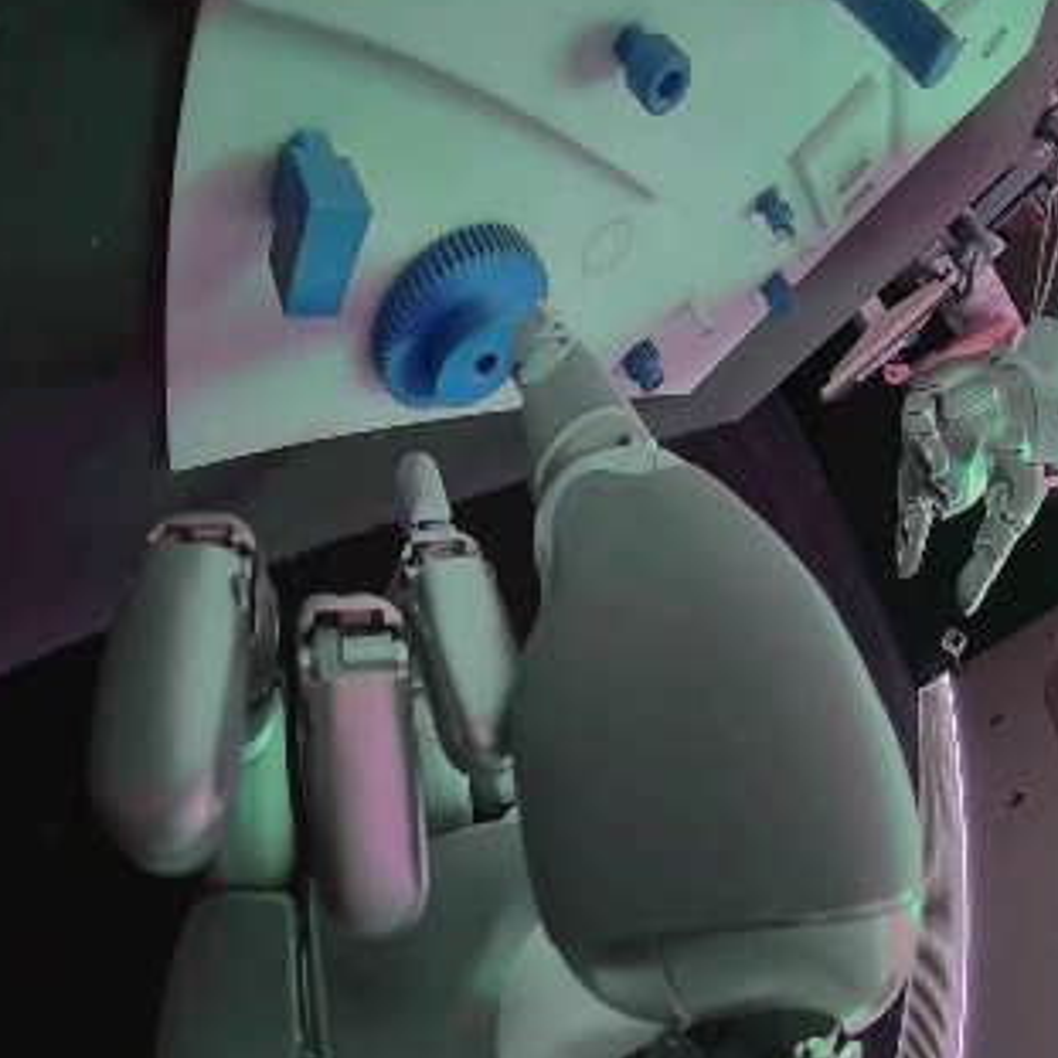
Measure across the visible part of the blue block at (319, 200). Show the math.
True size ≈ 3.2 cm
Edges: (319, 130), (319, 318)
Size in the image = 318 − 130 = 188 px
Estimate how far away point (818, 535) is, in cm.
194.9
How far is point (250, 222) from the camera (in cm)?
7.7
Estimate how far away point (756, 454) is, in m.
1.79
